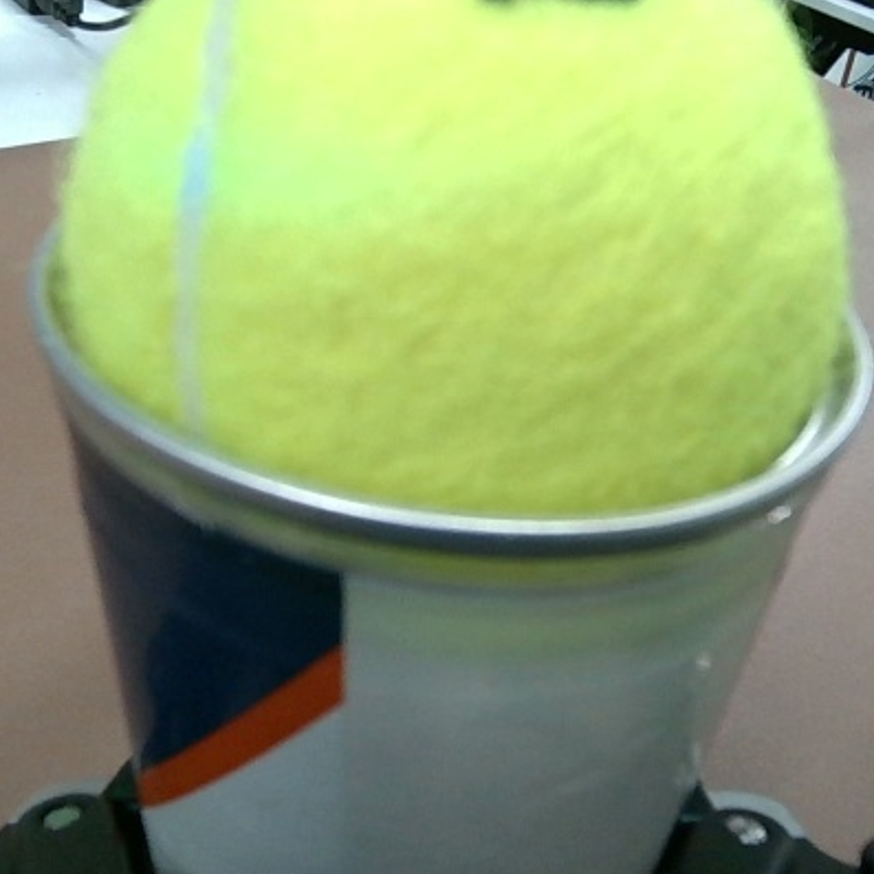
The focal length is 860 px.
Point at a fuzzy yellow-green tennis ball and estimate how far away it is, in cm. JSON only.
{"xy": [454, 212], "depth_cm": 6.3}
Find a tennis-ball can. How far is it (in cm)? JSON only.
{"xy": [419, 729], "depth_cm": 7.7}
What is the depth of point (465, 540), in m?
0.07
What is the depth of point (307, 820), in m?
0.09
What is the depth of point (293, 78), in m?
0.07
